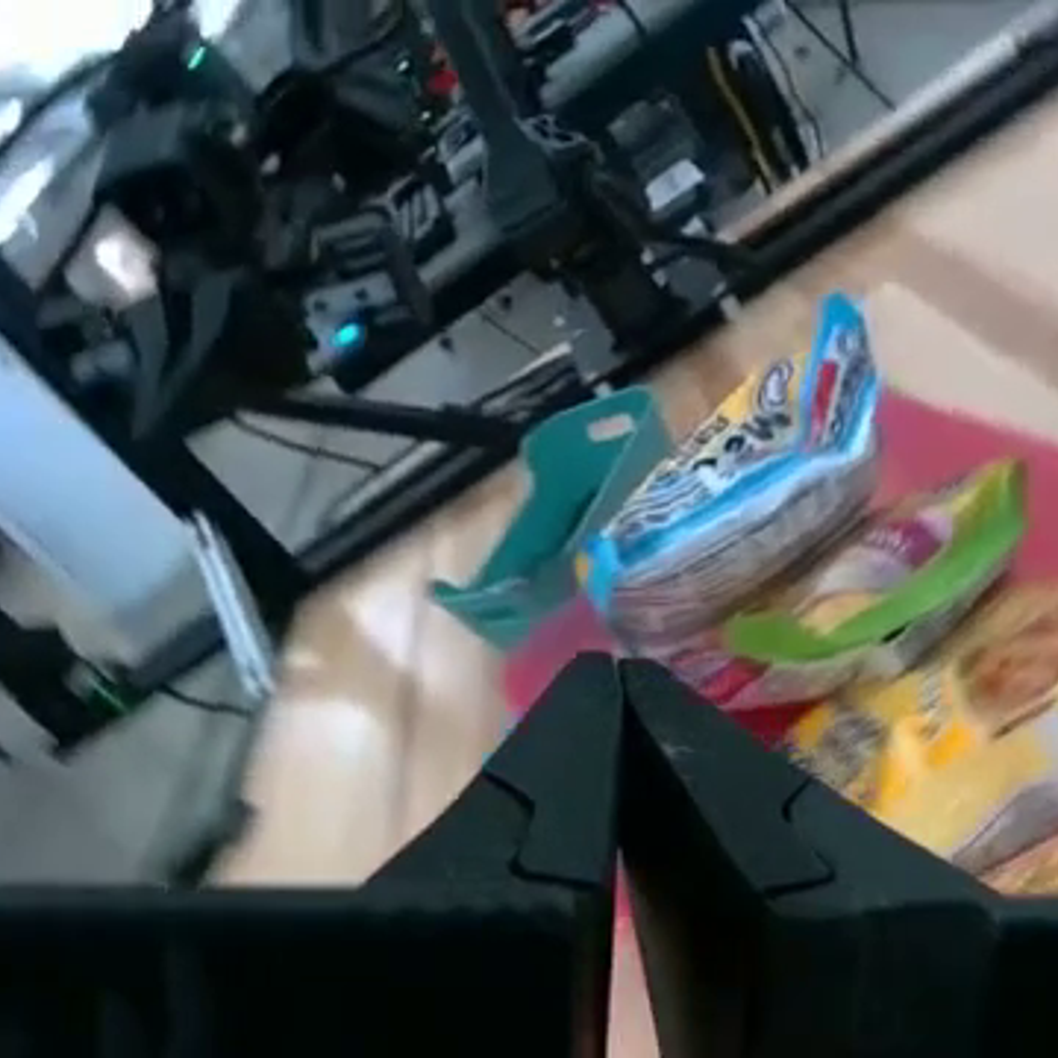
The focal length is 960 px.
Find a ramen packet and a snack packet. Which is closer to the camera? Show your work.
Ramen packet: at (977, 750), depth ≈ 20.6 cm
Snack packet: at (759, 486), depth ≈ 29.2 cm
Comparison: 20.6 < 29.2
Closer: ramen packet
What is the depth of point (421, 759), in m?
0.501
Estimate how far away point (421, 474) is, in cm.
79.2
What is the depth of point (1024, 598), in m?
0.245
